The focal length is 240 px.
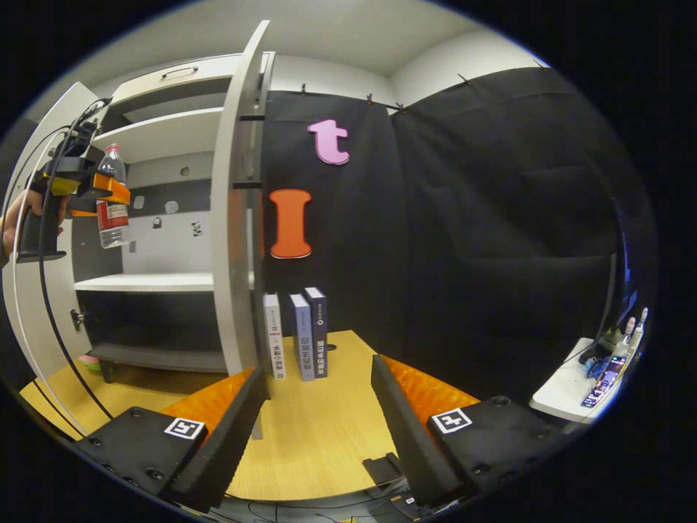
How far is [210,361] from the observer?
42.6cm

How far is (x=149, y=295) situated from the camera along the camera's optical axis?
21.72 inches

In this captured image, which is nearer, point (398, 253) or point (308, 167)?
point (308, 167)

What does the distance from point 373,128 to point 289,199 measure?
24.99 inches

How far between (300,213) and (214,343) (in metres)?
0.60

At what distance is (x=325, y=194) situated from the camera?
0.90m

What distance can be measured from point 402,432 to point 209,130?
2.328ft

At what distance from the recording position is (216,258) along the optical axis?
181mm

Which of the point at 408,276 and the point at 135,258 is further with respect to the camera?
the point at 408,276

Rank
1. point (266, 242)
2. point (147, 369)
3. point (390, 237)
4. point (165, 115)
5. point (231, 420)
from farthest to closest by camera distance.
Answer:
point (390, 237)
point (266, 242)
point (147, 369)
point (165, 115)
point (231, 420)

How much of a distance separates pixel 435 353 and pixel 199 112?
4.238 ft

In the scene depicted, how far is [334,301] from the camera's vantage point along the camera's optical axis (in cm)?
93.5

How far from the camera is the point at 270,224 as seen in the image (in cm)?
80.5

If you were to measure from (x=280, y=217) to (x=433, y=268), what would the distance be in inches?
26.81

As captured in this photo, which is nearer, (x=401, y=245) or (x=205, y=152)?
(x=205, y=152)

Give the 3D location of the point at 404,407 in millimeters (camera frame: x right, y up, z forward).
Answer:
(29, -75, 85)

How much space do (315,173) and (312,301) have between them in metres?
0.61

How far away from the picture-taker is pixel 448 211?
89.6 centimetres

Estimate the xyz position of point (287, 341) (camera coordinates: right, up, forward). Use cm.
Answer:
(-23.4, -36.2, 84.7)

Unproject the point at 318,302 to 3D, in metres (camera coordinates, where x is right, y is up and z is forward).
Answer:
(-0.075, -0.118, 0.571)

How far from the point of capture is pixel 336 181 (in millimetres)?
915

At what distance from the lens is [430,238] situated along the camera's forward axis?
38.27 inches

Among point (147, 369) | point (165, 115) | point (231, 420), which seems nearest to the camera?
point (231, 420)
